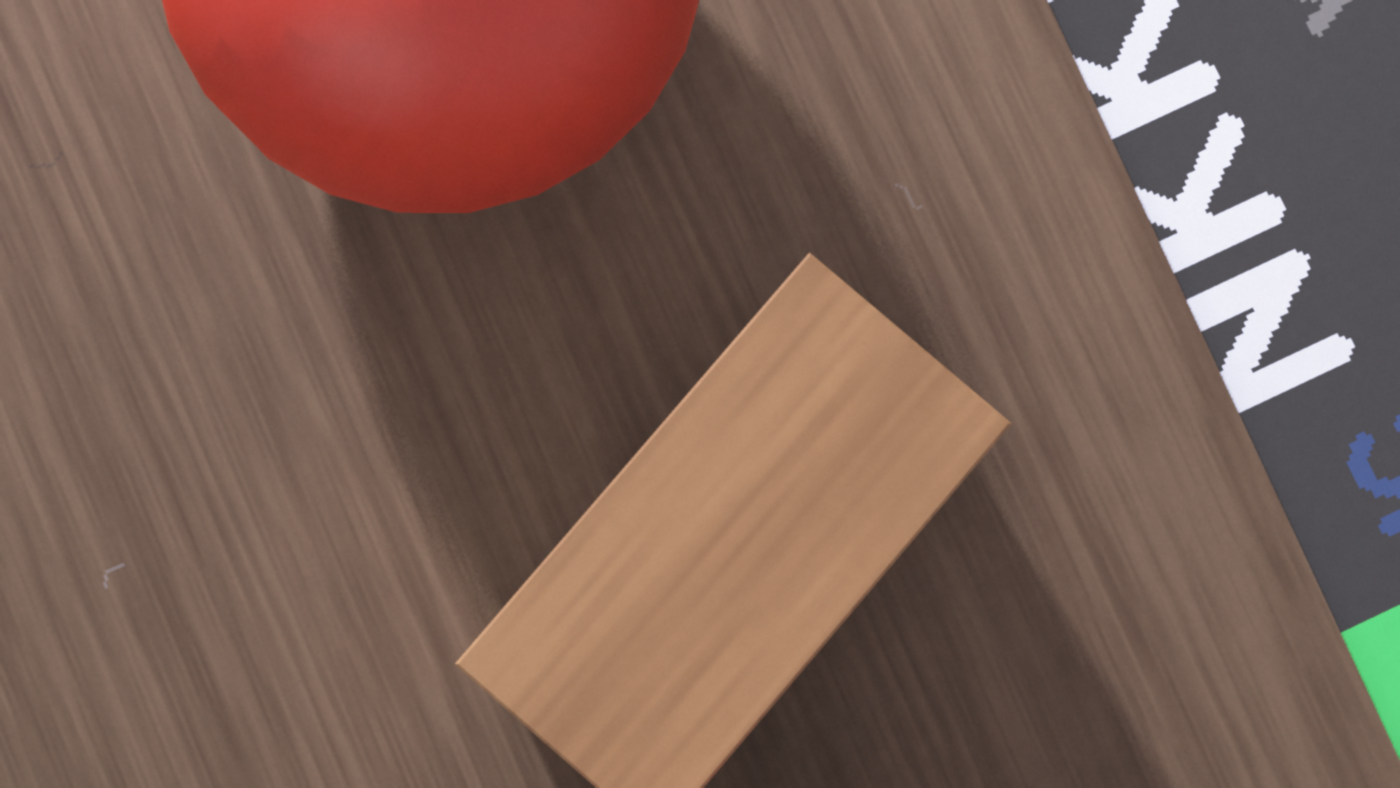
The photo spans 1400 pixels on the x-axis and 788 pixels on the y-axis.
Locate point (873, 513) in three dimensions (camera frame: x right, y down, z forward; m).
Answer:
(0.019, 0.013, 0.247)

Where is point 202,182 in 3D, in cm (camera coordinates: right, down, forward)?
(-6.7, -2.8, 29.6)

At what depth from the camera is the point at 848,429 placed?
24.8cm

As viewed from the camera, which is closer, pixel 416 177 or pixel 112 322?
pixel 416 177

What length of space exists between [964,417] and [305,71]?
0.273 feet

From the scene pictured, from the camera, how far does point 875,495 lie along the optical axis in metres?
0.25

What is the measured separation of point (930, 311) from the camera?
294 millimetres

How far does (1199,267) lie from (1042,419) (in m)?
0.03

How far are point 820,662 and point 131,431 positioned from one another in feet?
0.32

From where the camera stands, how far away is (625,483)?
0.25 m

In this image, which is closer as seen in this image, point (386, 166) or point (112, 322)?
point (386, 166)

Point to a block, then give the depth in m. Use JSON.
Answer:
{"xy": [734, 541], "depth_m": 0.247}

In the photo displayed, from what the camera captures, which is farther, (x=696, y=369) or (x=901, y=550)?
(x=696, y=369)

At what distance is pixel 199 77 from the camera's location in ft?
0.85

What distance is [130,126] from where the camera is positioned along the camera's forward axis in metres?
0.30

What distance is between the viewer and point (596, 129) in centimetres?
25.8

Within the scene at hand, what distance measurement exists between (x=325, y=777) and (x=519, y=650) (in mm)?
56

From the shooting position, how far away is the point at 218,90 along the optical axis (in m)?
0.26
